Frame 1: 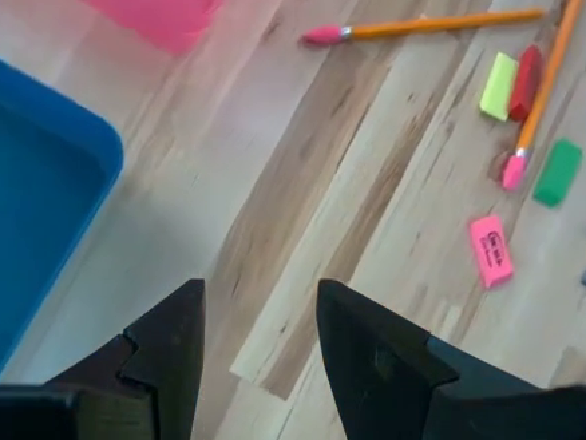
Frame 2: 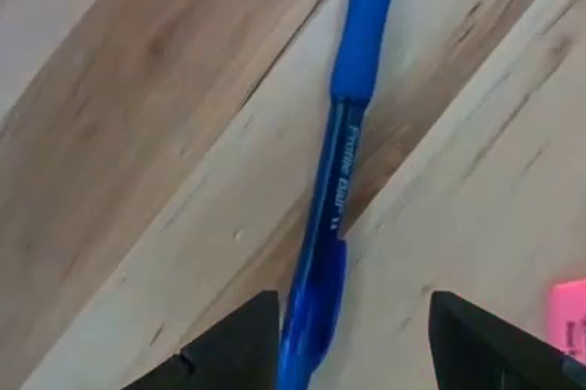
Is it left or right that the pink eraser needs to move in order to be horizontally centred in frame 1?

left

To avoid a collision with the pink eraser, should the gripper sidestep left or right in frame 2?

left

